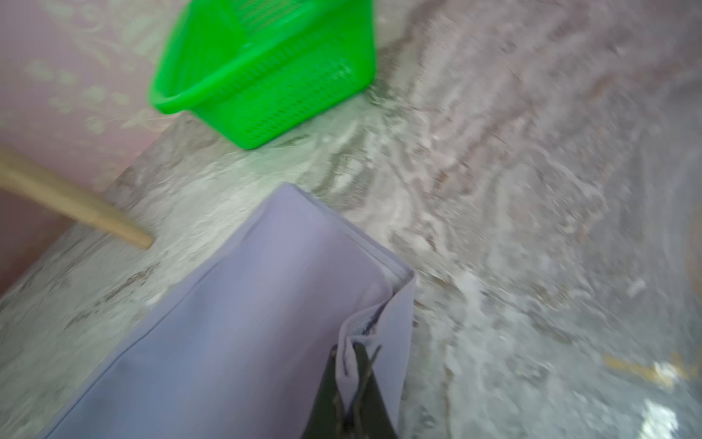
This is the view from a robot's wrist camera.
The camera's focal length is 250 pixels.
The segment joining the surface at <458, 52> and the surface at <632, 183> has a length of 19.8 centimetres.
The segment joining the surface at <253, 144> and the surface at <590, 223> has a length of 31.4 centimetres.
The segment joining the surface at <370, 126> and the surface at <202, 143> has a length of 26.5 centimetres.
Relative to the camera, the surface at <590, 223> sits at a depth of 15.0 centimetres.
